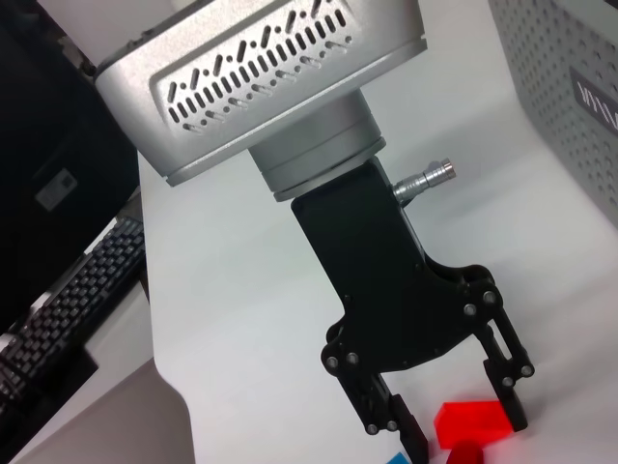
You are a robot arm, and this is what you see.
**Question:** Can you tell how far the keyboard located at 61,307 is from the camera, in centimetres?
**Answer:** About 84.8 cm.

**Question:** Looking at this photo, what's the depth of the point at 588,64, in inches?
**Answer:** About 9.5 in.

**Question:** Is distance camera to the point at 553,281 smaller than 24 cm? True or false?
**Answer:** False.

